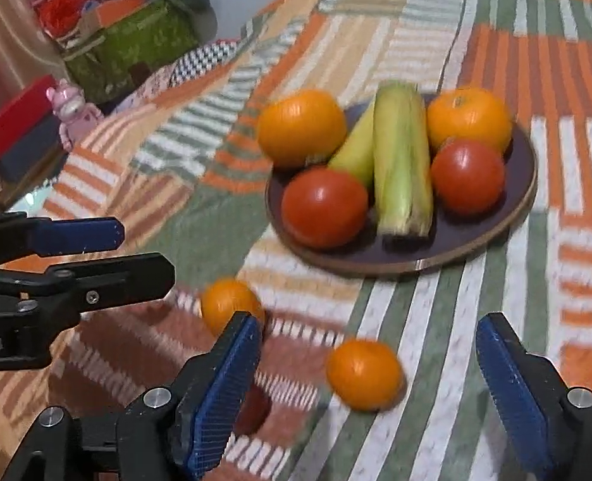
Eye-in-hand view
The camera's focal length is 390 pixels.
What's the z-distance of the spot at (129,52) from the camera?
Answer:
50 inches
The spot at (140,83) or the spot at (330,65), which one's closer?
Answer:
The spot at (330,65)
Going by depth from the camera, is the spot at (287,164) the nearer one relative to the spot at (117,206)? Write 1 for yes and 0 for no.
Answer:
1
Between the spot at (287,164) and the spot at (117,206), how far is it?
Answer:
8 inches
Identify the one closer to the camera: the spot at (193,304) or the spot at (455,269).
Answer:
The spot at (455,269)
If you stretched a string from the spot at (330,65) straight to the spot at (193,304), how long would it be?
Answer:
12 inches
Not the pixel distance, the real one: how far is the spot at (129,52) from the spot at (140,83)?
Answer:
12 inches
